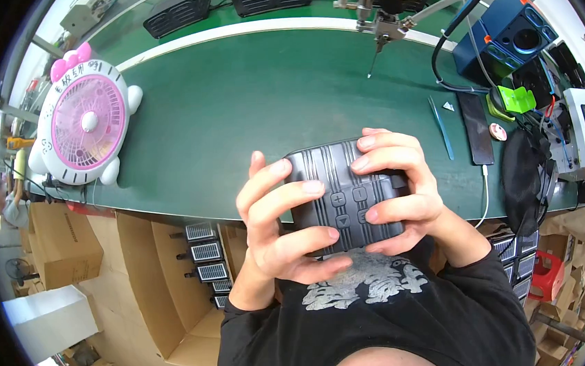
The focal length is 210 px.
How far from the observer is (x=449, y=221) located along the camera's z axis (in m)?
0.22

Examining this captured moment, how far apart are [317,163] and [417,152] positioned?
0.08 metres

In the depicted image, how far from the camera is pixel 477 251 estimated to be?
217 millimetres

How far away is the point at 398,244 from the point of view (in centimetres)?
15.8

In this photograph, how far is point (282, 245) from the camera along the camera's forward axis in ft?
0.43

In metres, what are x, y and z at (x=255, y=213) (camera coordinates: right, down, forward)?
(-0.025, 0.020, 0.138)

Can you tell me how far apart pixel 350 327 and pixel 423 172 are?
187 mm

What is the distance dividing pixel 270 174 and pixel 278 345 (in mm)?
214

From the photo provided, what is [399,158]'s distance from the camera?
0.444 ft

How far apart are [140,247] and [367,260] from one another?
734mm

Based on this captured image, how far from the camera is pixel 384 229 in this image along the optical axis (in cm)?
15.0

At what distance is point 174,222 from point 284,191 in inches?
35.19

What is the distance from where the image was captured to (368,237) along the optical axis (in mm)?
152

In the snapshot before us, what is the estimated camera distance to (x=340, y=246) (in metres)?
0.15

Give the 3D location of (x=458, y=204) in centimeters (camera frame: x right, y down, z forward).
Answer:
(30.7, 3.8, 30.6)

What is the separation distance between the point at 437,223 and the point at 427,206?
12.6 centimetres

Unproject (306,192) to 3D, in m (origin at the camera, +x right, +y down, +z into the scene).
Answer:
(0.008, 0.006, 0.127)

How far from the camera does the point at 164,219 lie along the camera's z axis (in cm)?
78.1
